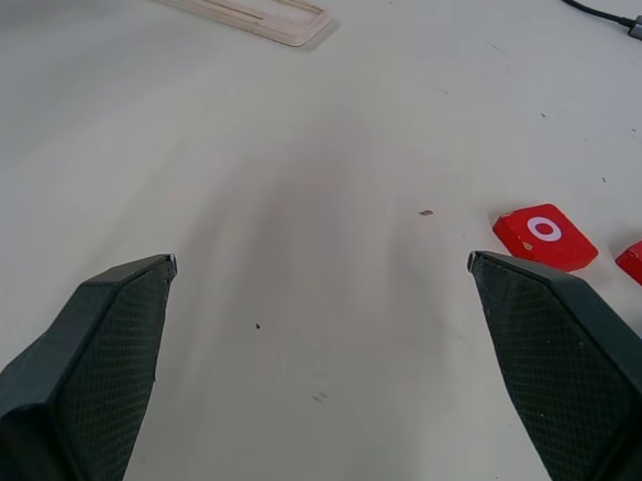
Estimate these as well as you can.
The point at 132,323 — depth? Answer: 0.076 m
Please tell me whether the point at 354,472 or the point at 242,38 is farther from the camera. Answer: the point at 242,38
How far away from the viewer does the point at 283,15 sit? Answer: 0.313 m
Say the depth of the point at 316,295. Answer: 0.166 m
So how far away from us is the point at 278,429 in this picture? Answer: 0.128 m
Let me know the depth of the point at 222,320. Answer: 0.152 m
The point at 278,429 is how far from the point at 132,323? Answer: 0.070 m
